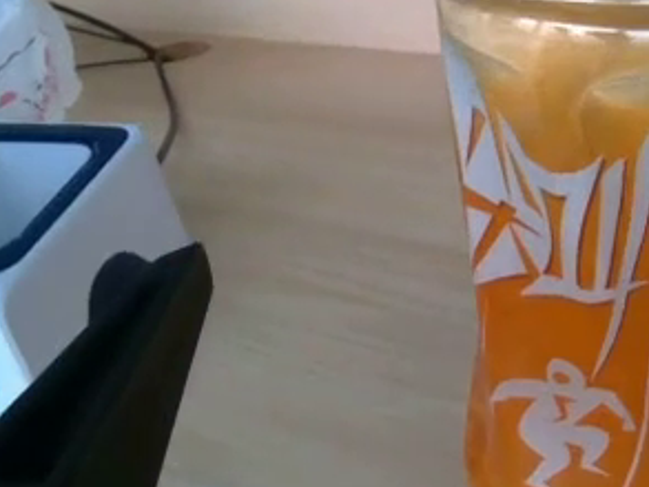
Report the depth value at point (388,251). Somewhere near 13.6 in.
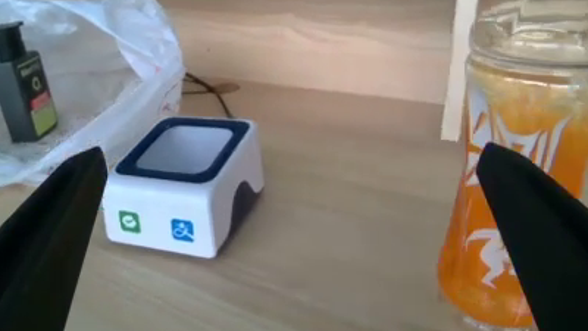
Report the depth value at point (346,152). Somewhere near 20.4 in.
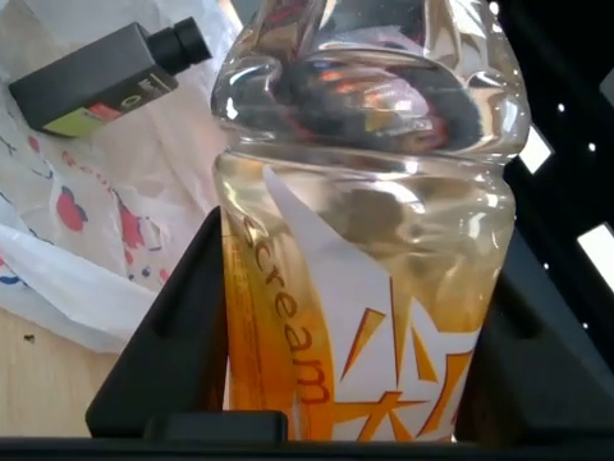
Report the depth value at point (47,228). Somewhere near 10.5 in.
